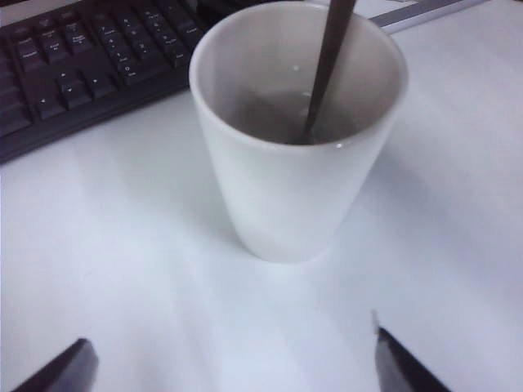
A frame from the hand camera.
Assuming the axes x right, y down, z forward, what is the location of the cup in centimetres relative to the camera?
[0.8, -0.1, 14.0]
